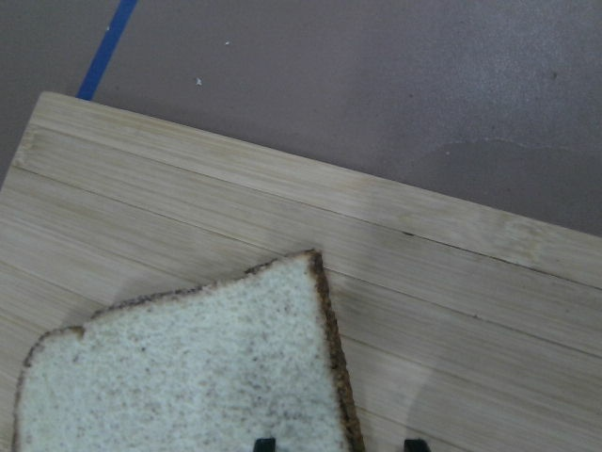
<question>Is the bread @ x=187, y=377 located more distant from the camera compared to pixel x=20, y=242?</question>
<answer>nope</answer>
